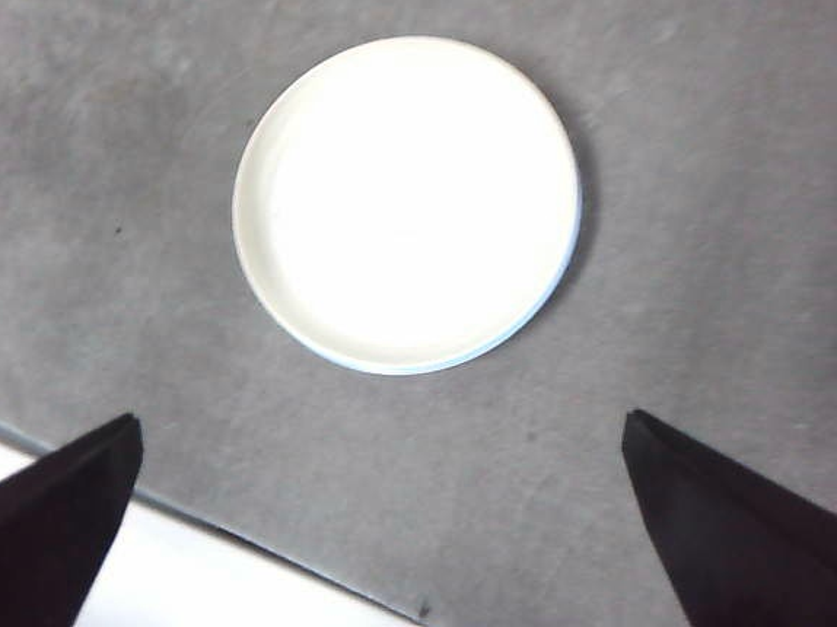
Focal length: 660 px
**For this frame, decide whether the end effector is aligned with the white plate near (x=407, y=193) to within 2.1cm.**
no

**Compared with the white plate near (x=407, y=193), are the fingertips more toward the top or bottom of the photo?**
bottom

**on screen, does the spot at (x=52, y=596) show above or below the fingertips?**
below

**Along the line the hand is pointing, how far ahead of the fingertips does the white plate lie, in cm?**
30.0cm

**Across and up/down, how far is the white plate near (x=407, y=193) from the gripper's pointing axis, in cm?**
1.6cm right and 2.9cm down

